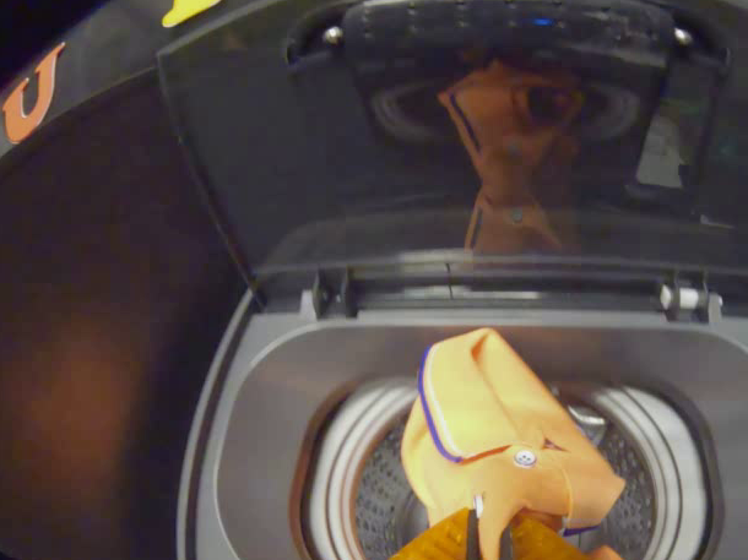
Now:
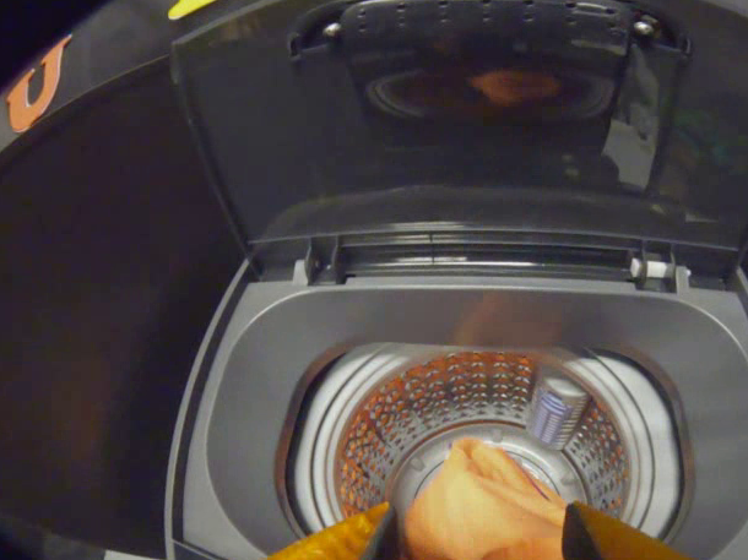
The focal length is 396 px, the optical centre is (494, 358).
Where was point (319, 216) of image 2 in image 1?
[325, 240]
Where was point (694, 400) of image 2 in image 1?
[722, 426]
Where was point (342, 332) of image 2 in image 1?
[354, 368]
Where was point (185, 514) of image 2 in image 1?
[198, 555]
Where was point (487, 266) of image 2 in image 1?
[508, 298]
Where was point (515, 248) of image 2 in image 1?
[538, 279]
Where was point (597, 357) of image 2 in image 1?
[622, 387]
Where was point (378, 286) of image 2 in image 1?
[392, 320]
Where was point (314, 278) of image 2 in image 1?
[323, 311]
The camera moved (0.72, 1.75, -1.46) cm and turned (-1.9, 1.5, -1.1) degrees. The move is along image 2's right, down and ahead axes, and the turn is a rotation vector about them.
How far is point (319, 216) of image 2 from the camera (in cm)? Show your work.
In image 1: (325, 240)
Lens distortion: too large to triangulate
Estimated depth ≈ 22.9 cm
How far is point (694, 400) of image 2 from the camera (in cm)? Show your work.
In image 1: (722, 426)
Lens distortion: too large to triangulate
Estimated depth ≈ 24.6 cm
